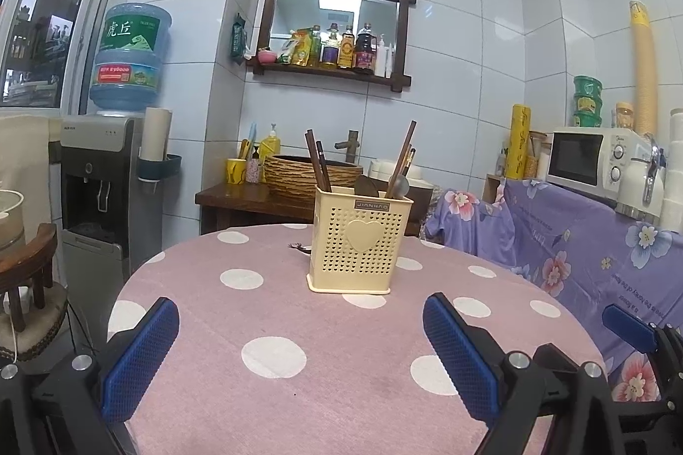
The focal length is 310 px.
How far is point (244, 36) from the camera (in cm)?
108.7
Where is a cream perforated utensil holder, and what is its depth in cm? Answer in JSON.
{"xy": [359, 232], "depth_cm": 43.0}
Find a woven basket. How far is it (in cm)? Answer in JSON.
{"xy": [287, 174], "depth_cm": 103.5}
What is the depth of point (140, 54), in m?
0.798
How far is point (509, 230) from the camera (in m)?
0.971
